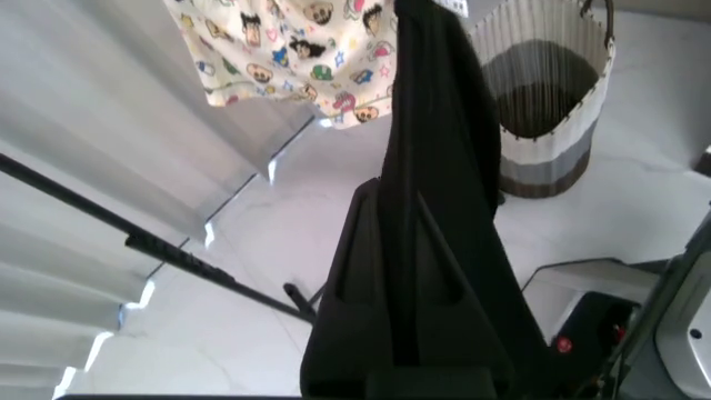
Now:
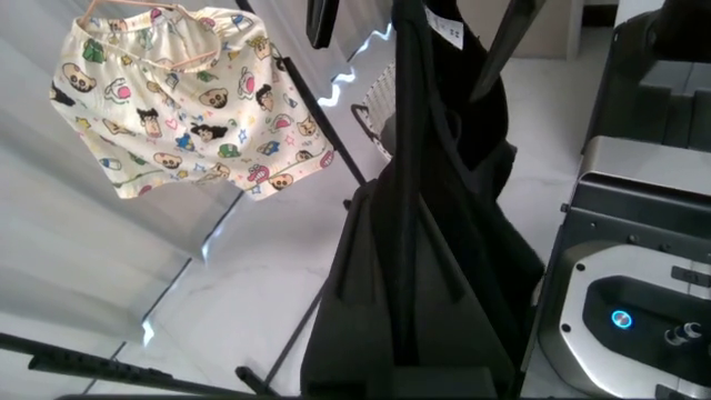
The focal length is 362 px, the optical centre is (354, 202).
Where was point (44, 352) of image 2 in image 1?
[137, 234]
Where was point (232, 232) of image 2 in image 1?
[297, 157]
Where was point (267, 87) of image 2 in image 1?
[377, 7]
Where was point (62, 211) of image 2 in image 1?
[150, 108]
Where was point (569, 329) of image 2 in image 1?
[699, 335]
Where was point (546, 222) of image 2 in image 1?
[634, 210]
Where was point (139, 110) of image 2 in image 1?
[243, 15]
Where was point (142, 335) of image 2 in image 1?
[205, 235]
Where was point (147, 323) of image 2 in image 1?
[209, 226]
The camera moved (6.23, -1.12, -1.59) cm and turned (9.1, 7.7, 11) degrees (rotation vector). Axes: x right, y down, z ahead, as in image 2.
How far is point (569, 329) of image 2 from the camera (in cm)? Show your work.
Match in image 1: (699, 335)
Lens distortion: small
Corrected for the turn = (699, 335) rotated by (-9.1, -7.7, -11) degrees = (654, 323)
Shift in x = 654 − 569 = 85 px
Pixels from centre = 654 − 354 = 300 px
Depth = (focal length × move right − pixels from centre × move ahead) ÷ shift = (362 × 6.23 − 300 × (-1.59)) ÷ 85 = (2255.26 − (-477)) ÷ 85 = 2732.26 ÷ 85 = 32.1 cm
